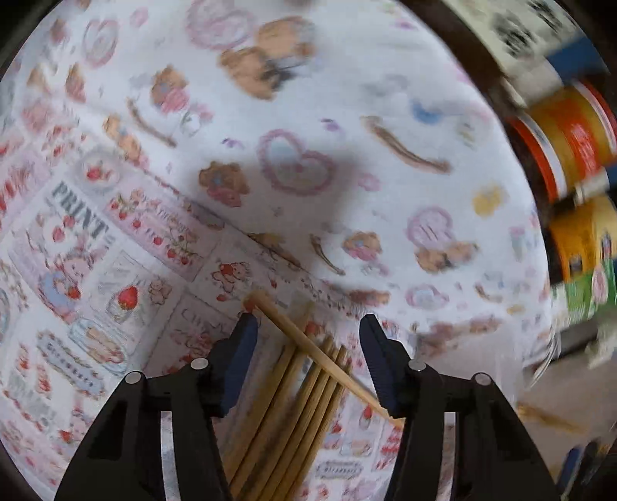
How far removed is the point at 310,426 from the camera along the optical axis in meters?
0.120

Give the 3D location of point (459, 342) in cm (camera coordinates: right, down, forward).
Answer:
(14.4, 8.0, 18.1)

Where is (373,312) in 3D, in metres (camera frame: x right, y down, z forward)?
(0.057, 0.047, 0.194)

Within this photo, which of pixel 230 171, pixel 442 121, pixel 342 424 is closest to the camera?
pixel 442 121

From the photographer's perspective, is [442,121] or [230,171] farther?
[230,171]

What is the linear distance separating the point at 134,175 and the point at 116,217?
3.2 cm

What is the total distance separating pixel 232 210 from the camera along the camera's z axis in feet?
0.440

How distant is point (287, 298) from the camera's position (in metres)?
0.150

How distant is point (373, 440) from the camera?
141 mm

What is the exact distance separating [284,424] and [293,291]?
0.283 feet

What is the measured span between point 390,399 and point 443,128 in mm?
101

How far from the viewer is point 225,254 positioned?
0.136 meters

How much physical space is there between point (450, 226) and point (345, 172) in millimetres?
59

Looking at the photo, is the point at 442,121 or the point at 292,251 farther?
the point at 292,251

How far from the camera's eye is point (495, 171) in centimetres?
7.0

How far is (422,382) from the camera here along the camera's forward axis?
6.6 centimetres

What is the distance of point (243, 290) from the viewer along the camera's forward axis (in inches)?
5.31

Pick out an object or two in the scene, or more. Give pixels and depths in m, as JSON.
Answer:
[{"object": "tabletop", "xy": [347, 115], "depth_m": 0.075}]
